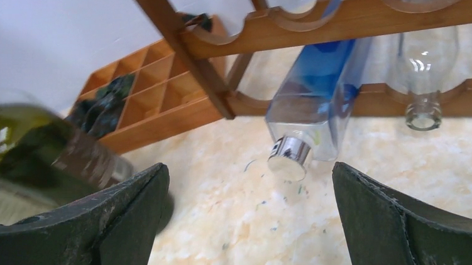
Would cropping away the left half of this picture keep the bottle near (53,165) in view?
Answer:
No.
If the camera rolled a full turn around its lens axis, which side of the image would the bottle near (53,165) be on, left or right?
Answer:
Left.
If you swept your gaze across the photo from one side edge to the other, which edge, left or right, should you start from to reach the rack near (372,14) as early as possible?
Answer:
Right.
